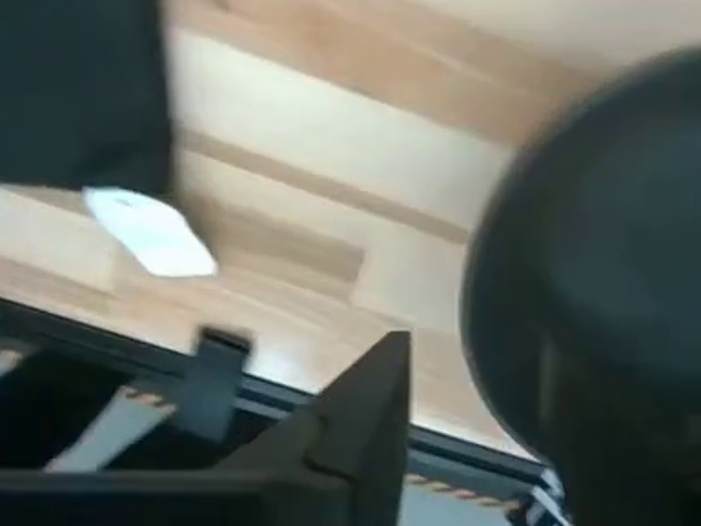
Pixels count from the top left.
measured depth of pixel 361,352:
284 millimetres
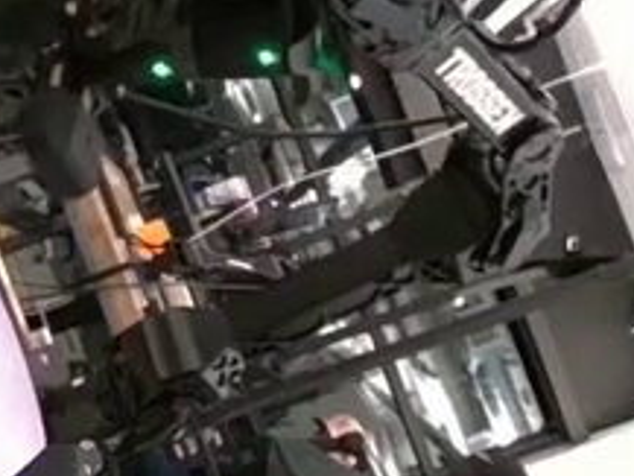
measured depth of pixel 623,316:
4729 millimetres
